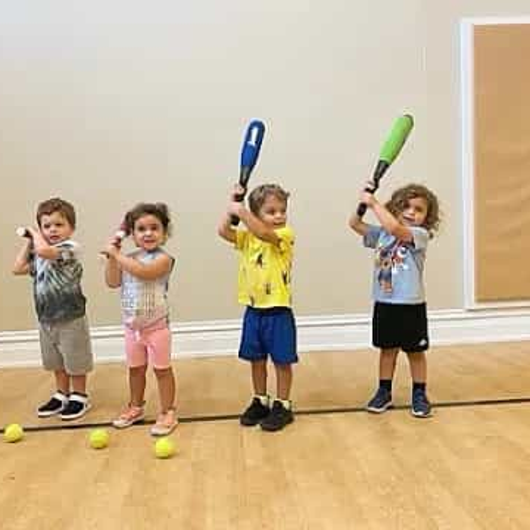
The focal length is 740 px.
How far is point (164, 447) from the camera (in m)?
2.512
